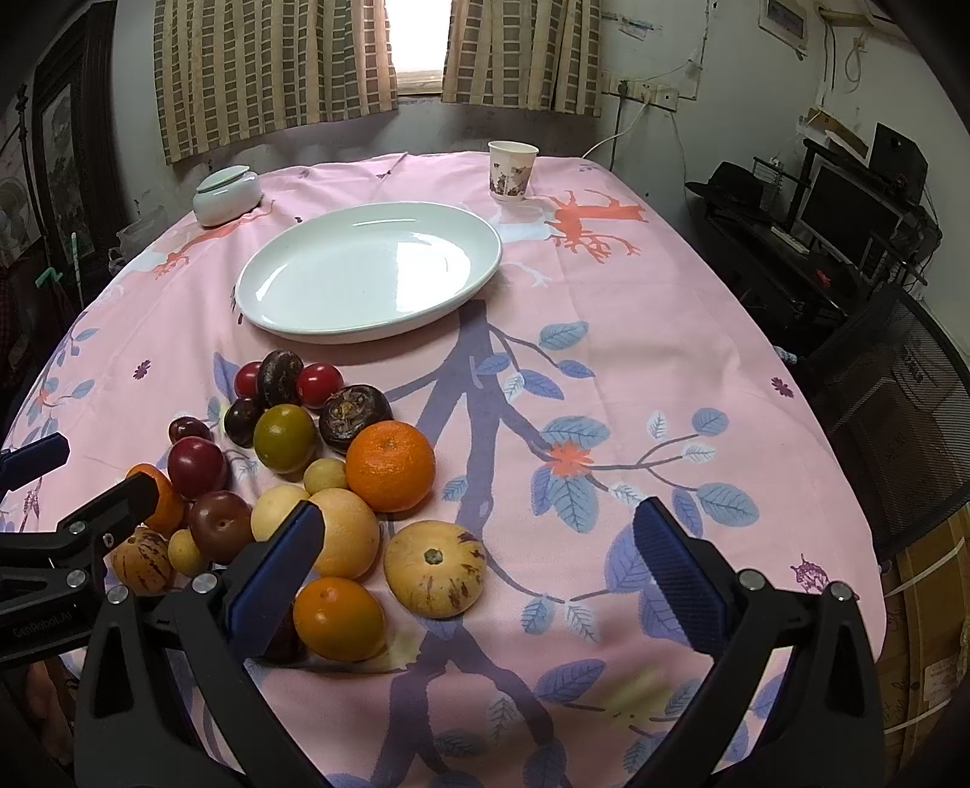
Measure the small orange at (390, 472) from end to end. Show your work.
Real size ≈ 4.5 cm
Edges: (390, 420), (390, 512)
Apparent size = 512 − 420 = 92 px
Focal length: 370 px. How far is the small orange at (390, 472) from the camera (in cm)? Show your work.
Depth = focal length × real size ÷ apparent size = 370 × 4.5 ÷ 92 = 18.1 cm
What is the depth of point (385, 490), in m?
0.17
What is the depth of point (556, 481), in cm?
20.0
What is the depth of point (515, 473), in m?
0.20
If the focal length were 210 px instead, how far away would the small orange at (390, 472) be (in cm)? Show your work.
Depth = focal length × real size ÷ apparent size = 210 × 4.5 ÷ 92 = 10.3 cm
